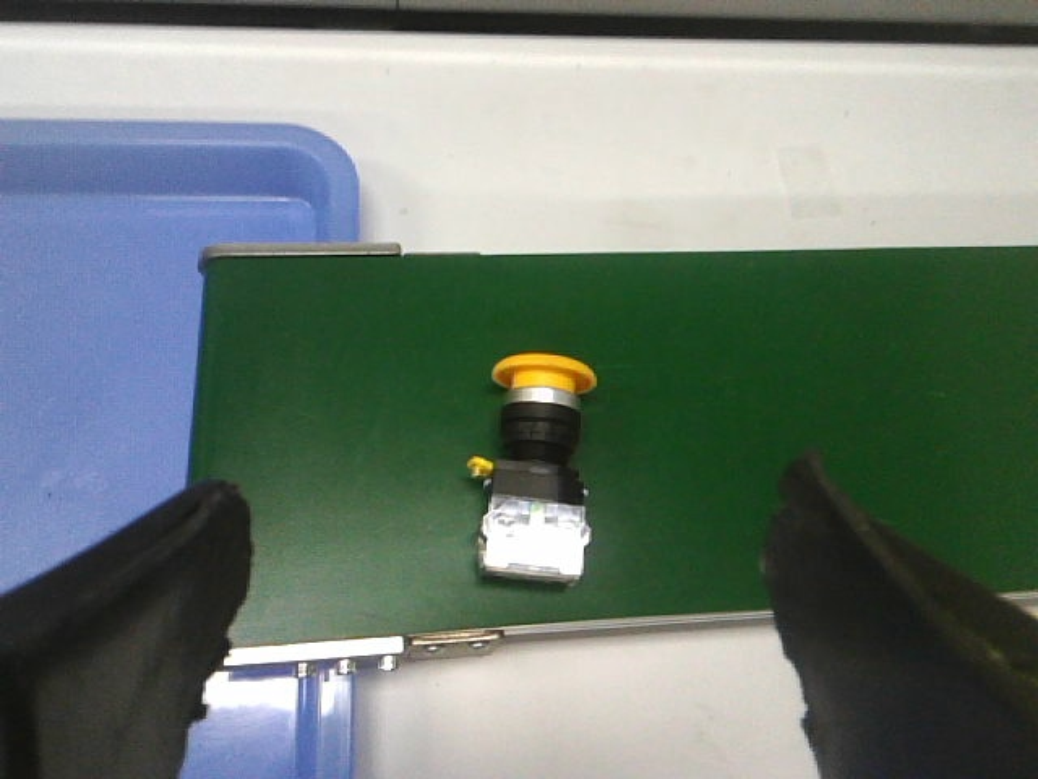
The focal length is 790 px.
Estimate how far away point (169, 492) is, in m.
0.348
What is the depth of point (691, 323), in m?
0.327
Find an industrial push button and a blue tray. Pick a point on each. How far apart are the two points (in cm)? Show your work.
Industrial push button: pixel (536, 531), depth ≈ 27.7 cm
Blue tray: pixel (114, 206), depth ≈ 39.5 cm
Offset across the image ≈ 24.6 cm
Depth offset = 39.5 - 27.7 = 11.8 cm
Total distance = √(offset across the image² + depth offset²) = √(24.6² + 11.8²) = 27.3 cm
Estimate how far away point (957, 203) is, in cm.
44.5
